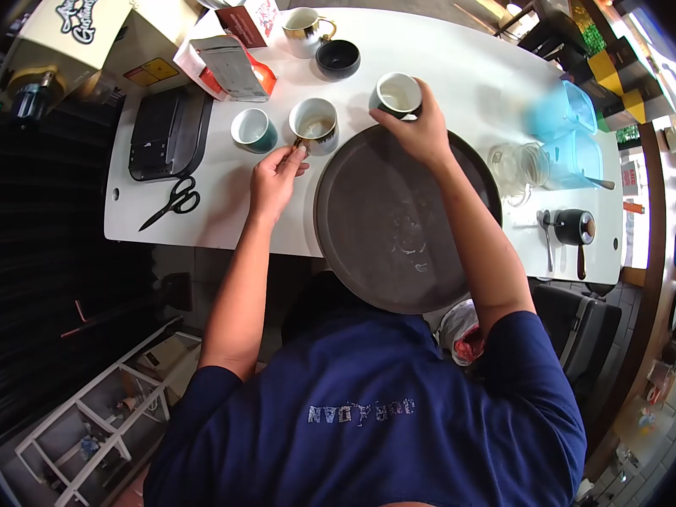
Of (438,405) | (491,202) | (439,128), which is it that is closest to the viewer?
(438,405)

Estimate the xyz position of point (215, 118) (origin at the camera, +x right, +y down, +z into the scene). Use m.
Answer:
(-0.257, -0.288, 0.453)

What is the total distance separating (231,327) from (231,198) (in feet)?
0.84

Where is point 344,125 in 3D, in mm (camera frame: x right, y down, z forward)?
(14, -238, 444)

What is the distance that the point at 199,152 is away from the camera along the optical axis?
17.54 inches

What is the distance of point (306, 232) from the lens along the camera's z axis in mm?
463

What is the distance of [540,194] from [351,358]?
1.769ft

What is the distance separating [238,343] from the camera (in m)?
0.33

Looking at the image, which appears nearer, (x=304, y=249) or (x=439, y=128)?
(x=439, y=128)

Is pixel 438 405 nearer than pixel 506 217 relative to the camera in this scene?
Yes

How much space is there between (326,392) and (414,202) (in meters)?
0.34

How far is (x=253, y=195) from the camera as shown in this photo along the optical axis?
36.2 cm

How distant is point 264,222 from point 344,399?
0.842ft

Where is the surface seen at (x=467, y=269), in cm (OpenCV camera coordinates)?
(18.7, 2.2, 34.1)

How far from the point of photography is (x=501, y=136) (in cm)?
42.3

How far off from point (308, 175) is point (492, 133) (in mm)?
385

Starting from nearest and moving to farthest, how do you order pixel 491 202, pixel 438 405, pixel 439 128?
pixel 438 405 < pixel 439 128 < pixel 491 202

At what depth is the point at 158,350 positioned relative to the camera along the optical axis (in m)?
1.10

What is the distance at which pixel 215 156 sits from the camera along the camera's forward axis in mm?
460

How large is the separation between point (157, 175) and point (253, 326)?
38.8cm

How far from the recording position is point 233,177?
461 millimetres

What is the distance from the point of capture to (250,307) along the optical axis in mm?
352
